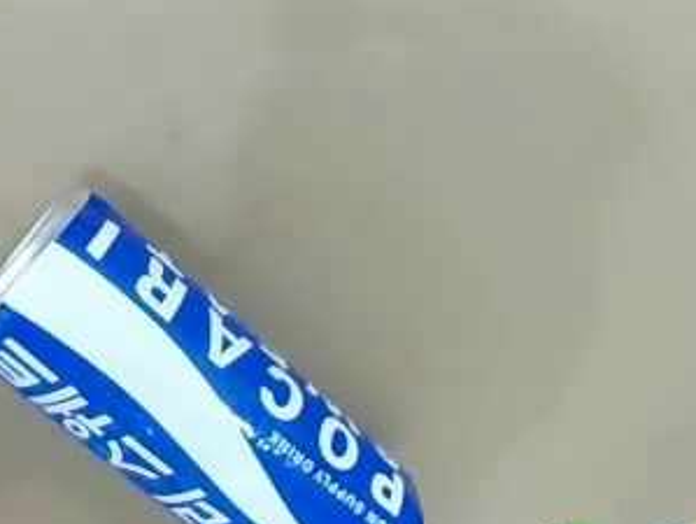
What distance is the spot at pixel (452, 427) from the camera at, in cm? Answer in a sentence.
The spot at pixel (452, 427) appears at a camera distance of 27.8 centimeters.
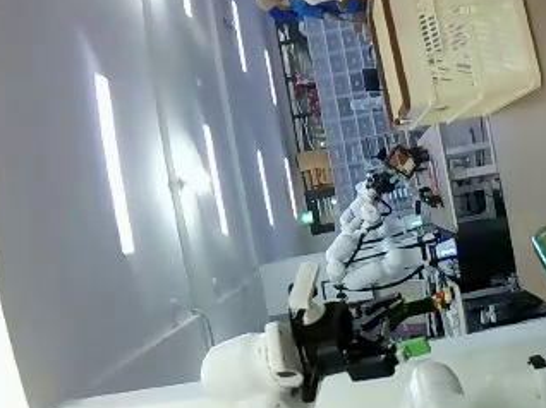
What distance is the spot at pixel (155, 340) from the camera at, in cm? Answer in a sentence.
The spot at pixel (155, 340) appears at a camera distance of 317.9 centimeters.
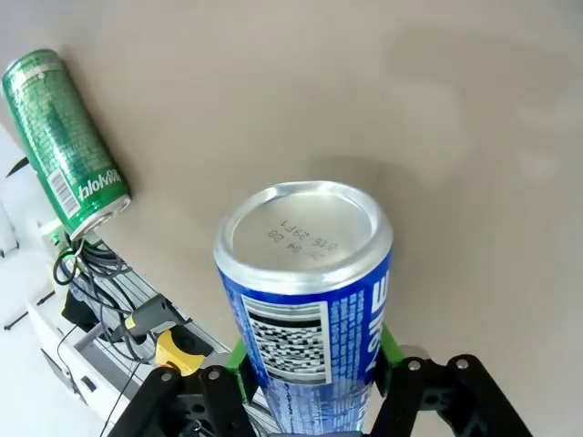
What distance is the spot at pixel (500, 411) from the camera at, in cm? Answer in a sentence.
The spot at pixel (500, 411) appears at a camera distance of 6.9 centimeters.
